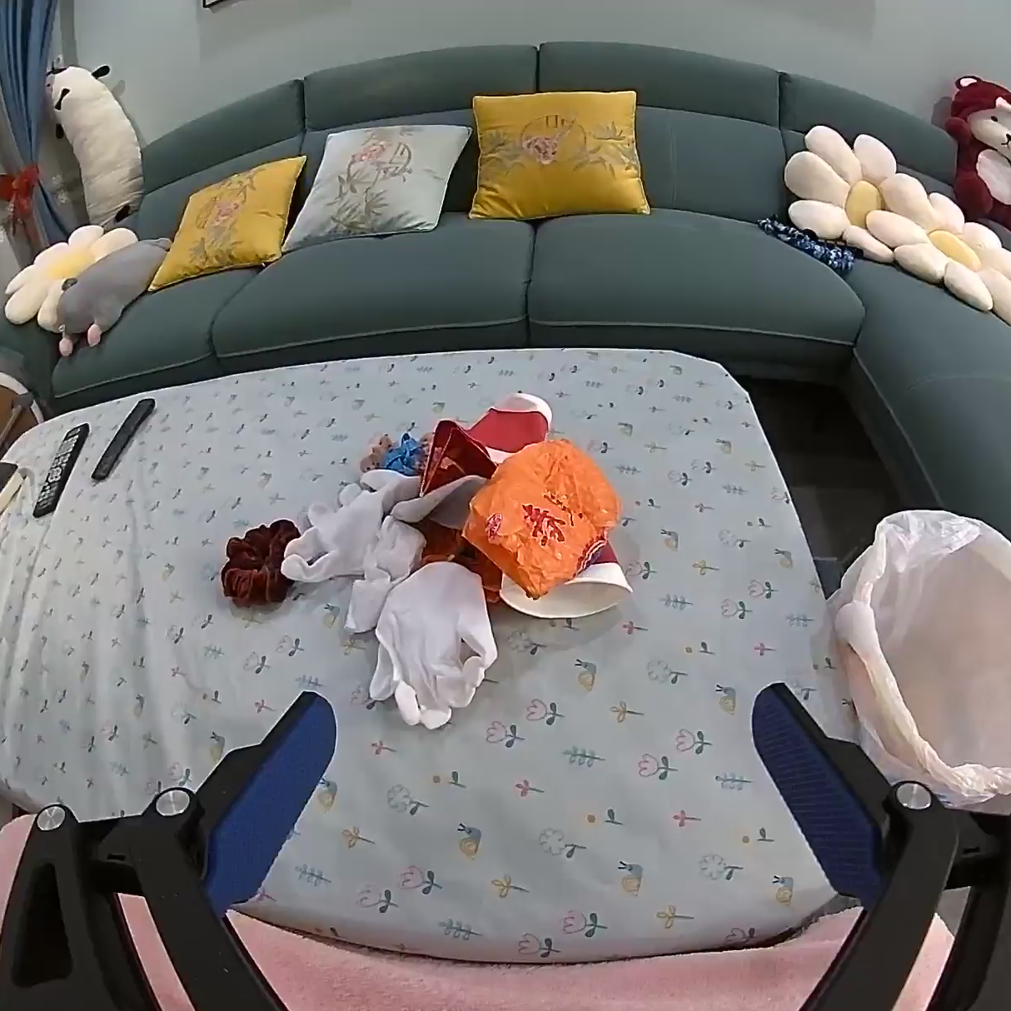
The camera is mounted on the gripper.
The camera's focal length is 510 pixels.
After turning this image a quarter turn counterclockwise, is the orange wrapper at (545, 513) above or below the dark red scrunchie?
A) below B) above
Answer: B)
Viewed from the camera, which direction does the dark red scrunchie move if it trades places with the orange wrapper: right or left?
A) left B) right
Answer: B)
